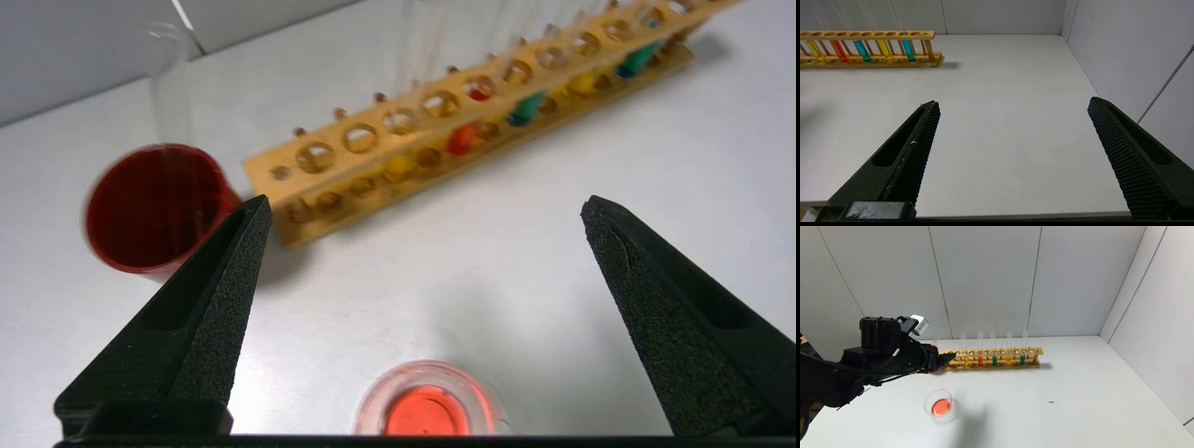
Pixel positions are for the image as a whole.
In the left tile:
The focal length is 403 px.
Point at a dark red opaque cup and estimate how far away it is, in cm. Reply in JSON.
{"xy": [156, 209], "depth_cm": 27.5}
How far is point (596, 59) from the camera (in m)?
0.279
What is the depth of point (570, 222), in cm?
32.6
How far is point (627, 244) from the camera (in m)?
0.096
